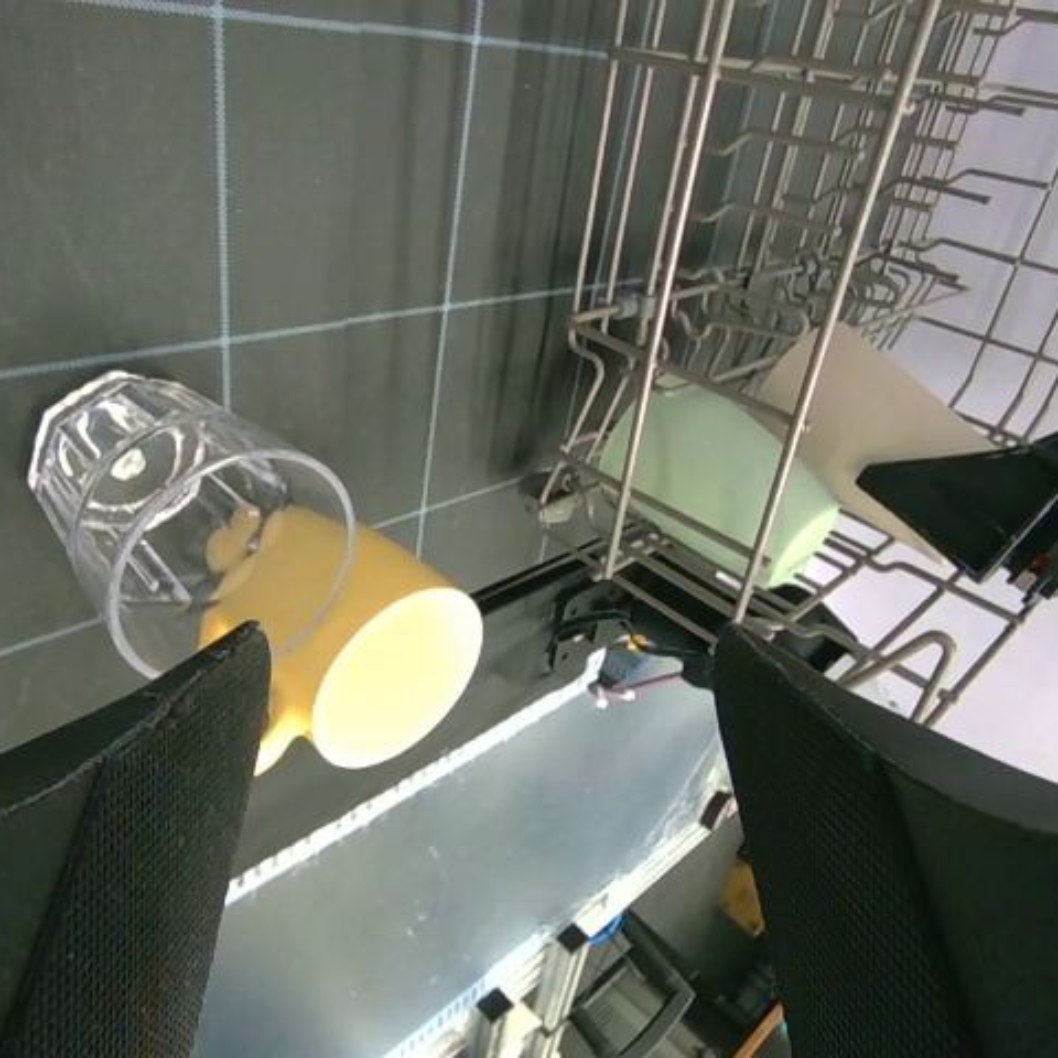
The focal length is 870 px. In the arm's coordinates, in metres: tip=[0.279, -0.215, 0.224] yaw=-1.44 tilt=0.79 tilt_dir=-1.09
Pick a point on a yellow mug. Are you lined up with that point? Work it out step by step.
Yellow mug: at (386, 662)
Spot straight below the gripper: (31, 304)
Offset right in the picture ≈ 0.055 m
Offset up in the picture ≈ -0.124 m
Picture right, in the arm's axes = (cos(yaw), sin(yaw)) = (cos(-1.44), sin(-1.44)) = (0.130, -0.991)
Picture up, in the arm's axes = (-sin(yaw), cos(yaw)) = (0.991, 0.130)
Move = offset right * picture right + offset up * picture up = 0.055 * (0.130, -0.991) + (-0.124) * (0.991, 0.130) = (-0.116, -0.071) m
Target = tip + move = (0.279, -0.215) + (-0.116, -0.071) = (0.163, -0.286) m
Length of the move = sqrt((-0.116)^2 + (-0.071)^2) = 0.136 m
Lined up (within 0.02 m)? 0.136 >= 0.02, so no
